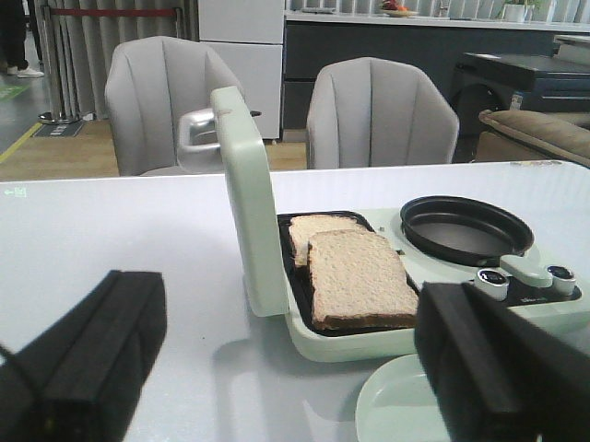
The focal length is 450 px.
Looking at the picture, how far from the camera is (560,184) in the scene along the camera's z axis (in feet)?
3.144

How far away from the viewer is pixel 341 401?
42.2 cm

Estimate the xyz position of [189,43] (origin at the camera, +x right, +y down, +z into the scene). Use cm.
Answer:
(-39.4, -58.1, 168.4)

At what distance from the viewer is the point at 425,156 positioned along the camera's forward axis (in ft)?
4.662

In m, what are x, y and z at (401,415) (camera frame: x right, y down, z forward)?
(0.094, 0.191, 0.403)

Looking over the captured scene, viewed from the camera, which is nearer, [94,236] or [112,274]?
[112,274]

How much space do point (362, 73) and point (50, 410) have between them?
4.762 feet

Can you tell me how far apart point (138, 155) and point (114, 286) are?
1.605 metres

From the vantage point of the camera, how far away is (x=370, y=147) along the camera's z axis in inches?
57.95

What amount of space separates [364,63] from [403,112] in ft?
0.650

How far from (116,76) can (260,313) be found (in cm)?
134.1

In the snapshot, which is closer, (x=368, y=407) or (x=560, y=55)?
(x=368, y=407)

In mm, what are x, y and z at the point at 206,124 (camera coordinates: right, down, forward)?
(-91, -77, 461)

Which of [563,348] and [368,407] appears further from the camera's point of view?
[368,407]

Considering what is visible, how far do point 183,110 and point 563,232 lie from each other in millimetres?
1323

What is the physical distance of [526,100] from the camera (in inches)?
81.83

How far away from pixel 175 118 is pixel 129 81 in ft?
0.684

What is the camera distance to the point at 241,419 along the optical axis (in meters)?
0.402

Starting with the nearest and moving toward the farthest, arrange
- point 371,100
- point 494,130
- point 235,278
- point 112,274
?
point 112,274 → point 235,278 → point 371,100 → point 494,130

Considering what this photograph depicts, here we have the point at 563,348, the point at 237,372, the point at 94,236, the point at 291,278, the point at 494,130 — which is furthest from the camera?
the point at 494,130

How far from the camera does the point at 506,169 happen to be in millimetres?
1024

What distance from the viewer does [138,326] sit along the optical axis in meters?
0.086

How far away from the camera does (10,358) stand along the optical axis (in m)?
0.073
